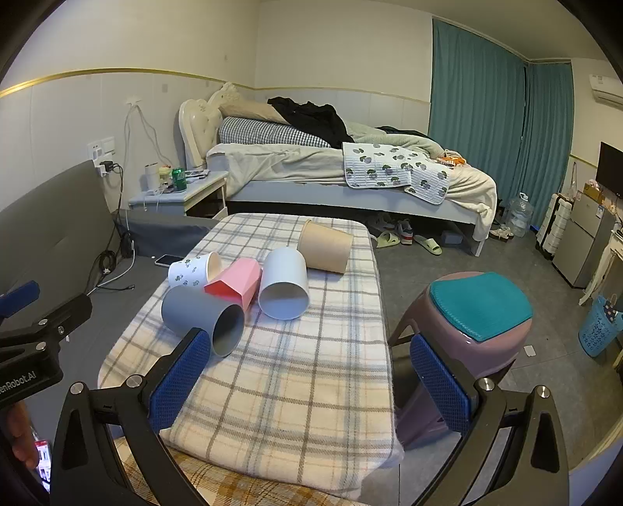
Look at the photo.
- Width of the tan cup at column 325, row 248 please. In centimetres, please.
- That'd be about 8.7 centimetres.
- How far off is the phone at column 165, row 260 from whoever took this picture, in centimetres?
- Roughly 77.6 centimetres from the viewpoint.
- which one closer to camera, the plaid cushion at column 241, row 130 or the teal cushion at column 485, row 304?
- The nearer one is the teal cushion.
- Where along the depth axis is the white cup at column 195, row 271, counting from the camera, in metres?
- Maybe 0.337 metres.
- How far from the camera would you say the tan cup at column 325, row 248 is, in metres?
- 0.399 metres, roughly.
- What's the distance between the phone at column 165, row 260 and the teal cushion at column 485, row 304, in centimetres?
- Approximately 99.7 centimetres.
